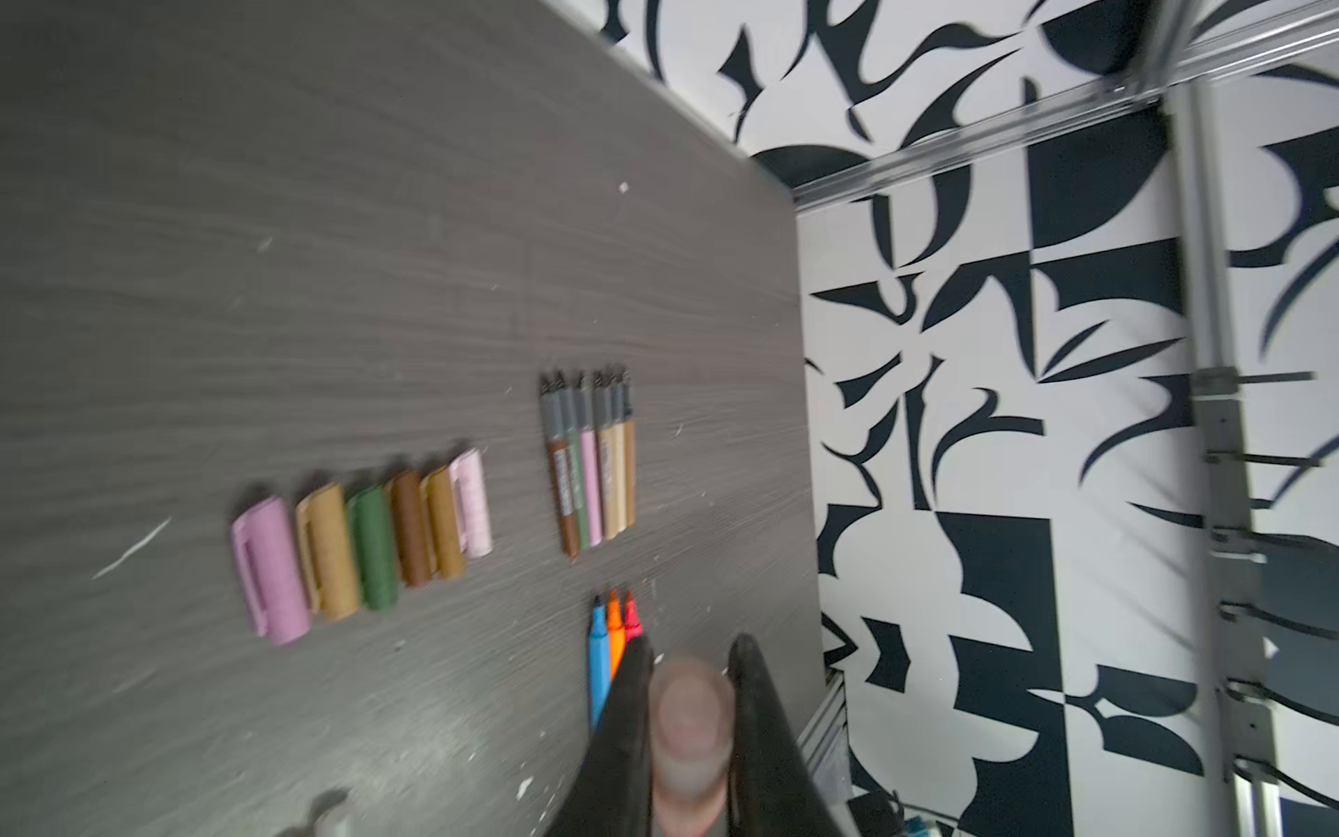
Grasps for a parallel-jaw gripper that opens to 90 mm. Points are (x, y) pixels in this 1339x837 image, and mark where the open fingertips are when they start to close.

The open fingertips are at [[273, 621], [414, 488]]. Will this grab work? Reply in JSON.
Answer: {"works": false, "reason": "too_narrow"}

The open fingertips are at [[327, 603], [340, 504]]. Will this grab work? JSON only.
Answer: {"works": false, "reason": "too_narrow"}

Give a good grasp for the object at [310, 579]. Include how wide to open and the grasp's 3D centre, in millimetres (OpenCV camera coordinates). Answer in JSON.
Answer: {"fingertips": [[368, 458], [393, 622]], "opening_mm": 81, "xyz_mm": [-159, 68, 242]}

